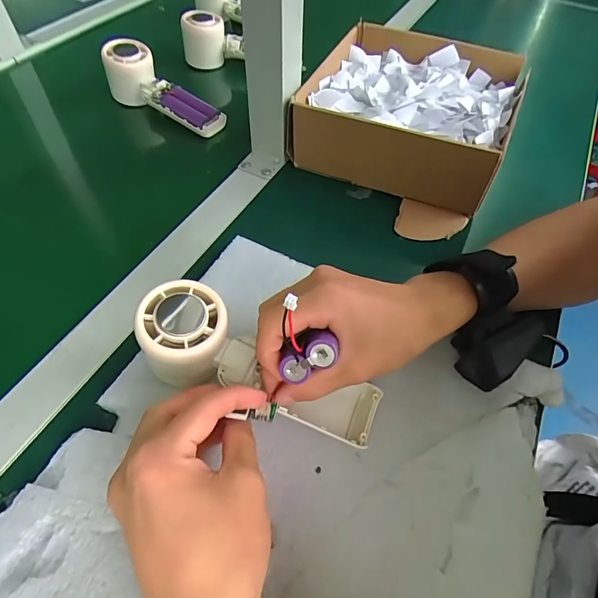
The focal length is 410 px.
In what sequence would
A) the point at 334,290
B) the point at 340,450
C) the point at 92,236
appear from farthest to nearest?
1. the point at 92,236
2. the point at 340,450
3. the point at 334,290

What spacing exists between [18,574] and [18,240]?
0.50 metres

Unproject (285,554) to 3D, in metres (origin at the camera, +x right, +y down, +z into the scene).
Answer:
(-0.007, 0.144, 0.230)

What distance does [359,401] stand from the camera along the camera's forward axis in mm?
274

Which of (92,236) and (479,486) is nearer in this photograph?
(479,486)

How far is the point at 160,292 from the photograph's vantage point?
0.26 metres

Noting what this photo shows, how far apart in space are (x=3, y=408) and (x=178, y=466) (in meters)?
0.18

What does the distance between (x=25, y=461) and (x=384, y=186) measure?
14.87 inches

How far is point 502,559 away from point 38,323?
661 millimetres

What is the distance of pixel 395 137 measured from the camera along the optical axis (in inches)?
14.48

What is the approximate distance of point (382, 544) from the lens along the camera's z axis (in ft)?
0.77

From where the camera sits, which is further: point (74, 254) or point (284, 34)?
point (74, 254)

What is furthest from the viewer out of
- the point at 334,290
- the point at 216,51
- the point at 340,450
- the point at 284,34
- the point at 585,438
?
the point at 216,51

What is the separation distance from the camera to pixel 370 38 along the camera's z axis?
509mm

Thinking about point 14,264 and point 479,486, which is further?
point 14,264

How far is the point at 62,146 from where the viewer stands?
0.68 meters

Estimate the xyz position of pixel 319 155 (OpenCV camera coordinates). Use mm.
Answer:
(21, -147, 418)

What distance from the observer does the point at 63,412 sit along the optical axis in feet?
0.92

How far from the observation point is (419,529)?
0.24 metres

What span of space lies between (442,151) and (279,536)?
32.9cm

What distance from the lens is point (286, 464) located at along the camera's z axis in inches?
10.16

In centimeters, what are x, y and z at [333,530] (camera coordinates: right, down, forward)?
(2.0, 13.5, 23.7)
